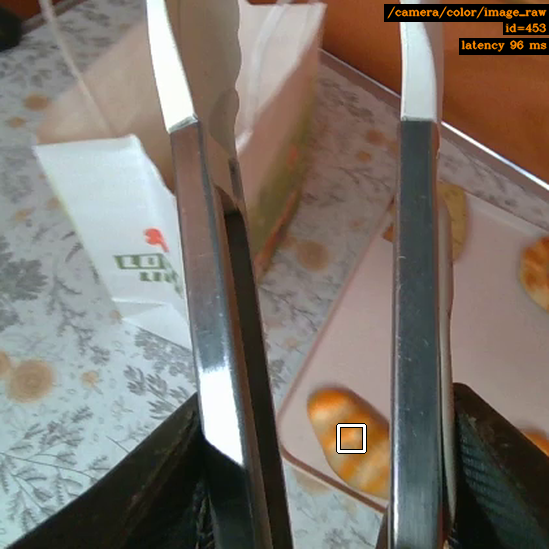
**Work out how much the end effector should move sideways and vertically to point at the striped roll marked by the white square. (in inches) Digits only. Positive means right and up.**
+1.0, -11.3

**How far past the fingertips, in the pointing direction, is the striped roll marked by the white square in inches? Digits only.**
9.8

